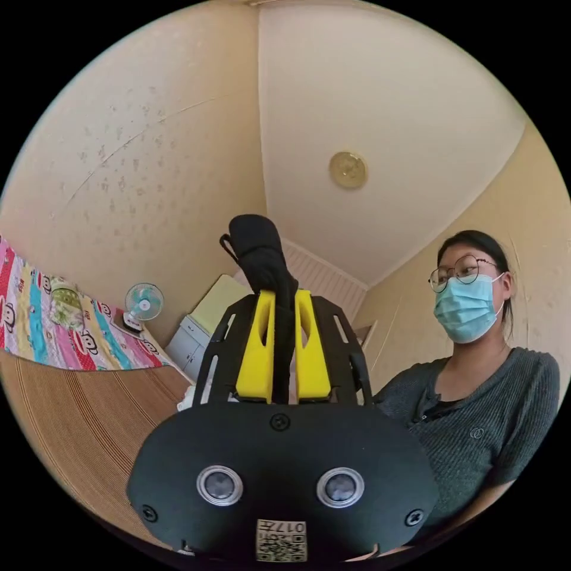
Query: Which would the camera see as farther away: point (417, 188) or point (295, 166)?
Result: point (295, 166)
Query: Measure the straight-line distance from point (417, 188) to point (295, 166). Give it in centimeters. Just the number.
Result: 165
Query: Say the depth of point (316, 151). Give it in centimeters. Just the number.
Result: 170
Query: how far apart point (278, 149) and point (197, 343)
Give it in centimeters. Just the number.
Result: 301
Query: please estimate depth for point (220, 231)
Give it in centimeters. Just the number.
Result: 217
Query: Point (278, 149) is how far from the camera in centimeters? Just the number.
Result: 187
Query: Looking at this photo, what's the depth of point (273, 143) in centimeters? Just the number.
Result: 180
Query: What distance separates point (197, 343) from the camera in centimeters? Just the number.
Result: 215
